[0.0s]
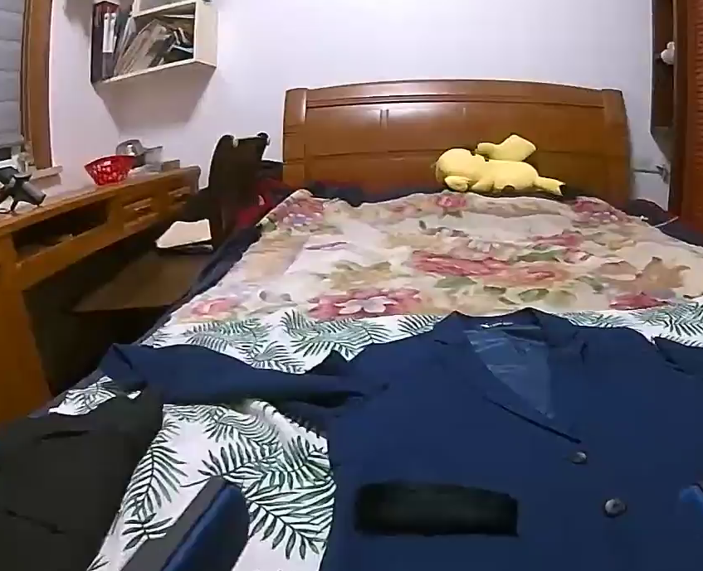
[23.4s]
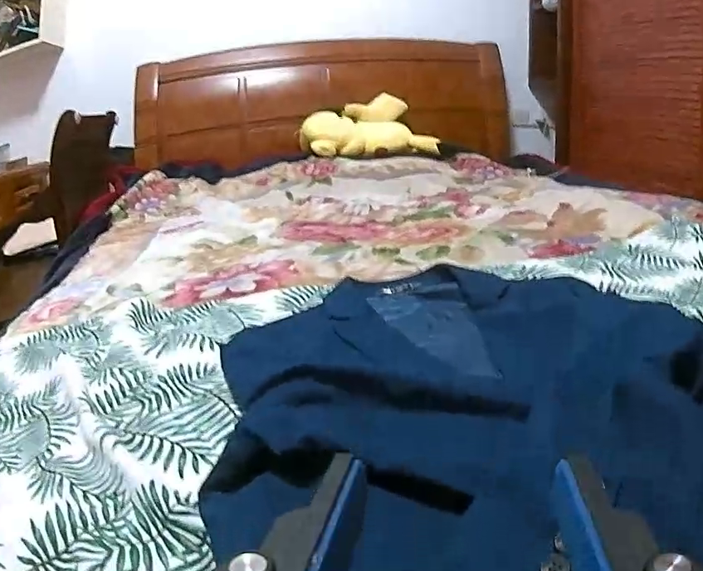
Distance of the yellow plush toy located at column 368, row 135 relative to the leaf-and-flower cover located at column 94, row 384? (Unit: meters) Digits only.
1.41
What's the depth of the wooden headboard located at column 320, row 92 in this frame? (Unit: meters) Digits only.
1.83
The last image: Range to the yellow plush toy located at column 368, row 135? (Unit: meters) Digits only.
1.70
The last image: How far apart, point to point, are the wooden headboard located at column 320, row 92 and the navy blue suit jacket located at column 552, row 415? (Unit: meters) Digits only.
1.71
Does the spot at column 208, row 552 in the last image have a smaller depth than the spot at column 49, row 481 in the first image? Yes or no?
Yes
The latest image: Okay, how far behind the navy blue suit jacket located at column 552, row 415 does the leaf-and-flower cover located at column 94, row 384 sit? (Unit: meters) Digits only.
0.12
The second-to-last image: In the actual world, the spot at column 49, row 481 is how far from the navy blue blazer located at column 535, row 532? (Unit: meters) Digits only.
0.44
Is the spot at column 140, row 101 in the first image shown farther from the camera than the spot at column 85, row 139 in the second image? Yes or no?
Yes
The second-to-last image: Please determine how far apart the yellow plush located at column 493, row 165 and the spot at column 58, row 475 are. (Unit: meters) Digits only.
1.77
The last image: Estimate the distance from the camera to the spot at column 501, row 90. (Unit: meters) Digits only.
1.97
